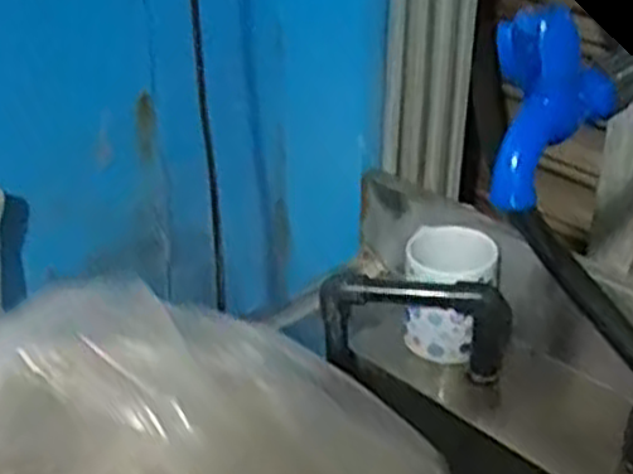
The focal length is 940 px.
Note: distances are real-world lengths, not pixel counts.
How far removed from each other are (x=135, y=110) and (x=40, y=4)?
14.1cm

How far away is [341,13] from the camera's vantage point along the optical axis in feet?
3.60

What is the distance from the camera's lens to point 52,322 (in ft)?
1.63

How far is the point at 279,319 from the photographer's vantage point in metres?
0.93

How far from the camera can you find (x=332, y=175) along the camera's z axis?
117.1cm

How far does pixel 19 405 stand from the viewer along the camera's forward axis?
473mm

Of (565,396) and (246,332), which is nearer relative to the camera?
(246,332)

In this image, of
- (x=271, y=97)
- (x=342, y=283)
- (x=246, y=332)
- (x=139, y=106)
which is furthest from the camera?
(x=271, y=97)

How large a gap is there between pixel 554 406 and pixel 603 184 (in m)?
0.22

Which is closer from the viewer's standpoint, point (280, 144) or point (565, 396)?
point (565, 396)

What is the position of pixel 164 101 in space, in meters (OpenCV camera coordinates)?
(-0.154, -0.138, 0.951)

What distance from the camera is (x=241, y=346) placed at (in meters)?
0.57

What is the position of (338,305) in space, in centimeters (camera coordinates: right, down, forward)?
(1.9, 5.8, 80.2)

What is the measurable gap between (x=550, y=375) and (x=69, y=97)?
0.53 m

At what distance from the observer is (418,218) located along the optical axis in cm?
92.8

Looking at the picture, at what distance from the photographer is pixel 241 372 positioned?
55.1 centimetres

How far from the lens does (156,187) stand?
100.0 centimetres

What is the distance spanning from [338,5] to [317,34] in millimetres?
43

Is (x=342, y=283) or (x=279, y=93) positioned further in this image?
(x=279, y=93)

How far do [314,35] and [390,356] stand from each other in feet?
1.32

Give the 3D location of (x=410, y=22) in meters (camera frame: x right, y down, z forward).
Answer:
(0.092, -0.212, 0.933)

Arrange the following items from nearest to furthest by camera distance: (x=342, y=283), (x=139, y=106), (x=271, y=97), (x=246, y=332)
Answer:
(x=246, y=332), (x=342, y=283), (x=139, y=106), (x=271, y=97)

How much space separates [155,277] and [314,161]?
244 millimetres
